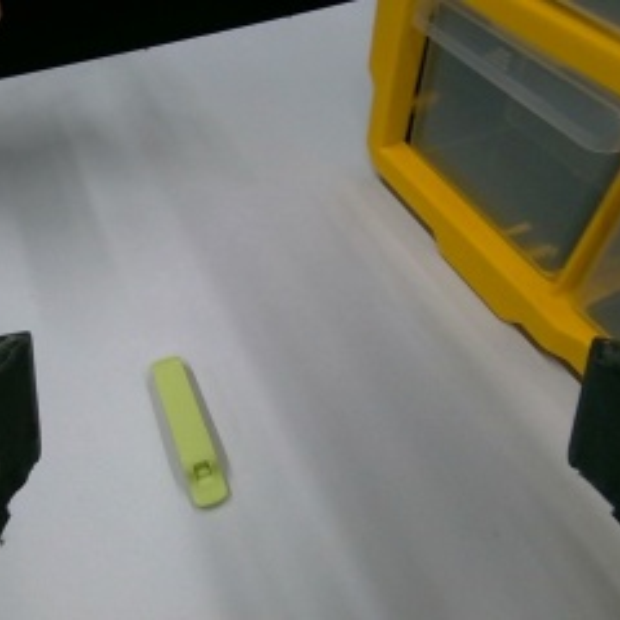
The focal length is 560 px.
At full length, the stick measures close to 62mm.
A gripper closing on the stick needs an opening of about 16mm.
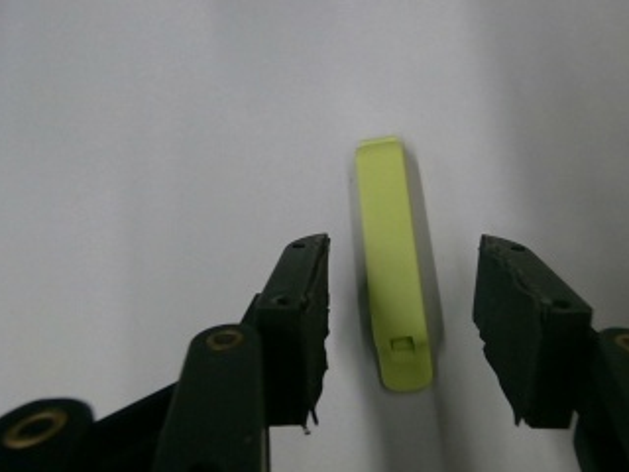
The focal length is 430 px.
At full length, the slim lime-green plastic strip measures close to 69mm.
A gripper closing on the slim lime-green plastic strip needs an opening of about 14mm.
